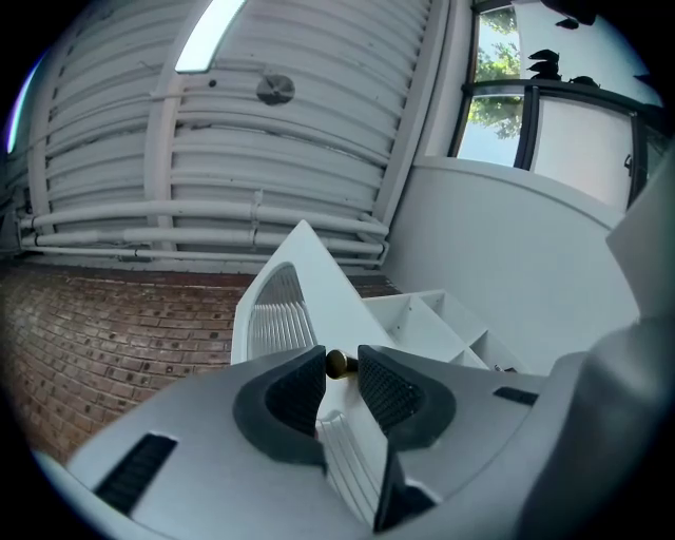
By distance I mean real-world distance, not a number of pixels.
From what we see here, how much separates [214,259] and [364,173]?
1.394m

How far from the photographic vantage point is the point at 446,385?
0.045 m

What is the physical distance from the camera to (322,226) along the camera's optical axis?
1.007m

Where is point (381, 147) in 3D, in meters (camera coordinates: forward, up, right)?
(1.229, 1.097, 0.374)

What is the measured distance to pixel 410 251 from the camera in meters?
1.278

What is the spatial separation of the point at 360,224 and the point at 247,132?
1076 millimetres

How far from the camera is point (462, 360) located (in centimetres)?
44.4

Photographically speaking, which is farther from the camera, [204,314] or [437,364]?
[204,314]

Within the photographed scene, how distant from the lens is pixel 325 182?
1254mm

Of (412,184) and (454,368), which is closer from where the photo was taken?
(454,368)

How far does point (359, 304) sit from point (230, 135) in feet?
4.662

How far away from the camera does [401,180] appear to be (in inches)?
49.41

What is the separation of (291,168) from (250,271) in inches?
33.21

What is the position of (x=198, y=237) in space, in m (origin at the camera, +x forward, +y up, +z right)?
(0.741, 0.172, -0.820)

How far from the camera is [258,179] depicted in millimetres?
1038

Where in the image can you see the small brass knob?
(340, 366)

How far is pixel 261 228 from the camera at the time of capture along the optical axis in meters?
0.945
